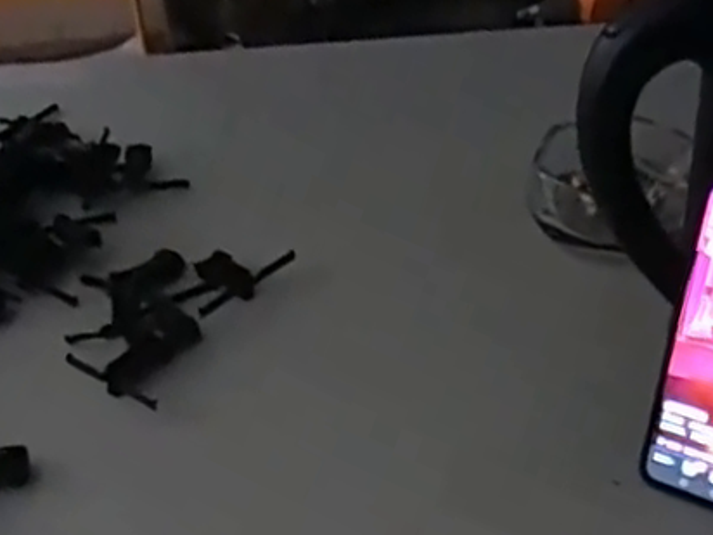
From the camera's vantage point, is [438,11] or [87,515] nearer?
[87,515]

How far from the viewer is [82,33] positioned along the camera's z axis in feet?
7.41

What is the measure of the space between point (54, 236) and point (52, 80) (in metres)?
0.31

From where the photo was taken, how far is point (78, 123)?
0.95 meters

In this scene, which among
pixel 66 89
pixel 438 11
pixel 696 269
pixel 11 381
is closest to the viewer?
pixel 696 269

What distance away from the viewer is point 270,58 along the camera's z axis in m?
1.11

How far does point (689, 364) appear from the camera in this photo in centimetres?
54.3

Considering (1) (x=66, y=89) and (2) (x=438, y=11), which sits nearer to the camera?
(1) (x=66, y=89)

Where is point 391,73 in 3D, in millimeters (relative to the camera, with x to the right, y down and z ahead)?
(36, -200, 1120)

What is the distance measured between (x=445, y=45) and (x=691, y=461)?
0.64m

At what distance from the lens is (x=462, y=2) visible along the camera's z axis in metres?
2.20

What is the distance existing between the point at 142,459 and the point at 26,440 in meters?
0.07

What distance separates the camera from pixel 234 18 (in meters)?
2.24

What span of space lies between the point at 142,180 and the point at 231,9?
1458mm

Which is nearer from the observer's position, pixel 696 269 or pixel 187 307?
pixel 696 269

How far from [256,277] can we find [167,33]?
1.50 meters

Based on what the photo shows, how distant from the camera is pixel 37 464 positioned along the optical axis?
60.8 centimetres

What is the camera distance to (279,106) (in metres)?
1.12

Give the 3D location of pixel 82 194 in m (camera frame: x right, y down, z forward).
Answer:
(-0.207, -0.055, 0.817)

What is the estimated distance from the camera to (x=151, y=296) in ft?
2.33

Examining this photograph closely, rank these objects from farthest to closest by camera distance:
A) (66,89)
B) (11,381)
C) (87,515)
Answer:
(66,89)
(11,381)
(87,515)

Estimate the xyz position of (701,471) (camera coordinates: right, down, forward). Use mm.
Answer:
(174, 103, 554)
